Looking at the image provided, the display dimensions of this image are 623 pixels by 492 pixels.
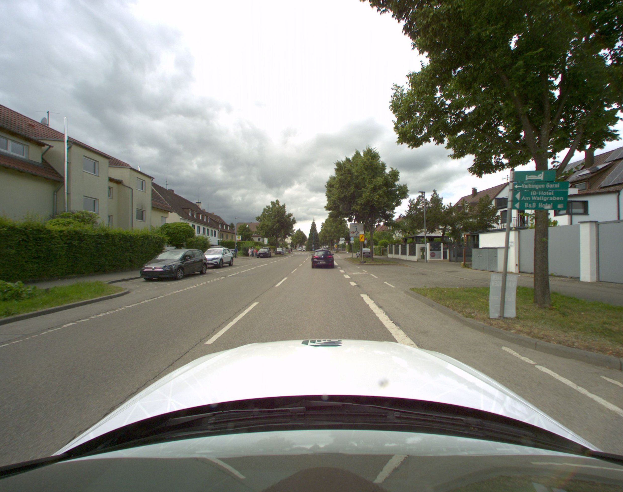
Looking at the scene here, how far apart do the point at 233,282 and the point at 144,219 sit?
17842 millimetres

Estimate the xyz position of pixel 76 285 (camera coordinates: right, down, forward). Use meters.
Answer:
(-8.87, 1.46, 9.55)

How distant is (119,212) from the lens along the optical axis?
70.7 feet

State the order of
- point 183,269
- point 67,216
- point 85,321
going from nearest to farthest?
point 85,321
point 183,269
point 67,216

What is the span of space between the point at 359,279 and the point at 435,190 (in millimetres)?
14266

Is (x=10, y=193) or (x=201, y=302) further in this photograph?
(x=10, y=193)

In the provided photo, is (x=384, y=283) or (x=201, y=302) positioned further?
(x=384, y=283)

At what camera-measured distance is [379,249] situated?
3763 cm

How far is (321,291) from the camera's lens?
333 inches

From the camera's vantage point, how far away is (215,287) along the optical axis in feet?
32.5

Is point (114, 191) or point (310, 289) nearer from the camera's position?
point (310, 289)

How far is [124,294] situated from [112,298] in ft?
2.33

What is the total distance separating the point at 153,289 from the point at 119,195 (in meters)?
17.0

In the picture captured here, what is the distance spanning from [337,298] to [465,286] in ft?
15.0

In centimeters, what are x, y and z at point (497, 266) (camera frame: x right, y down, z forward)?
(974, 104, 1243)

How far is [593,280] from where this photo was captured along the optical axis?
28.1ft

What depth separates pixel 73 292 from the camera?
794 centimetres

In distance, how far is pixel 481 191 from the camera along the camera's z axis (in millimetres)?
42376

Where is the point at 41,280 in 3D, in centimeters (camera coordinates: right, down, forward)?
(-1162, 148, 1094)

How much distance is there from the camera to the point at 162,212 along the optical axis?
91.9ft

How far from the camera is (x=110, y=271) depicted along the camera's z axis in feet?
48.0

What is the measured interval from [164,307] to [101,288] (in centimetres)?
434

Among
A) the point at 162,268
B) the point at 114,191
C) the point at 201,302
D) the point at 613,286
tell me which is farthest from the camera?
the point at 114,191
